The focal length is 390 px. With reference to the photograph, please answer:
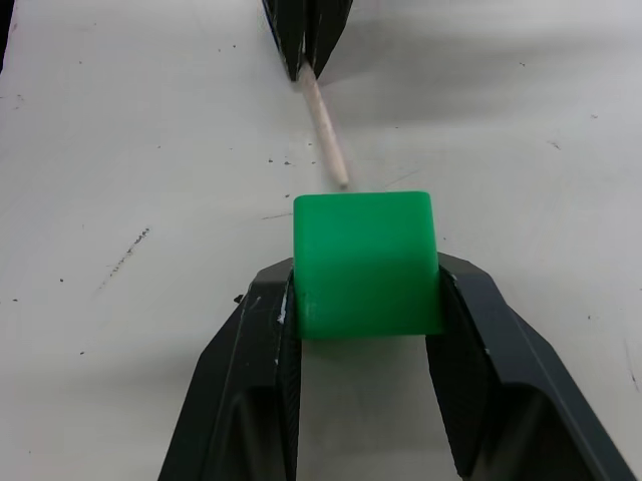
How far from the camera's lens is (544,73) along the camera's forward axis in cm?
12.7

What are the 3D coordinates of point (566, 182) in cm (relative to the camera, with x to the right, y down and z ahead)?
(7.1, -1.6, 11.3)

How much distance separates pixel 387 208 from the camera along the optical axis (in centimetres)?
8.2

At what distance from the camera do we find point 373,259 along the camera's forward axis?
79mm

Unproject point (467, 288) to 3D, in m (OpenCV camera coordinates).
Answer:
(0.027, 0.009, 0.072)

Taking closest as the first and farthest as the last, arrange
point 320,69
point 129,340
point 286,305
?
point 286,305 → point 129,340 → point 320,69

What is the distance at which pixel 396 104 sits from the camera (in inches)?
4.75

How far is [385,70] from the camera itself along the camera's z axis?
0.410 ft

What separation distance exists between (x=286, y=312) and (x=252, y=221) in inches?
1.66

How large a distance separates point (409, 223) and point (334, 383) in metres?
0.04

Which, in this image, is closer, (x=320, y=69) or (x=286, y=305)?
(x=286, y=305)

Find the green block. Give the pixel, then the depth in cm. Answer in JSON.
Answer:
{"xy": [367, 264], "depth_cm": 7.8}

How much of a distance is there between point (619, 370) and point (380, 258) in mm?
69

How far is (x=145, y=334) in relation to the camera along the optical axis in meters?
0.10

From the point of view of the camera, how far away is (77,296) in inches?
3.92

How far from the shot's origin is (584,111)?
0.401 ft

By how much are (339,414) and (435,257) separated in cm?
4.0

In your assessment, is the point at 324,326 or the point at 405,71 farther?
the point at 405,71
